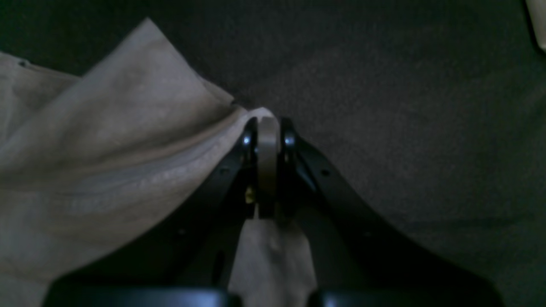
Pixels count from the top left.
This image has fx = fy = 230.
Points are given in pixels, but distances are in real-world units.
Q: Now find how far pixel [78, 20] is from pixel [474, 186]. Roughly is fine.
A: That's roughly 29cm.
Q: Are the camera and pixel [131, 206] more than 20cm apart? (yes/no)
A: No.
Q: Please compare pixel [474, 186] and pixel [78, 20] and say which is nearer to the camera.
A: That's pixel [78, 20].
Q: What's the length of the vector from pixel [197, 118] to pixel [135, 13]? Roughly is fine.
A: I get 7cm.
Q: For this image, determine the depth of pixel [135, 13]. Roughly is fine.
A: 14cm.
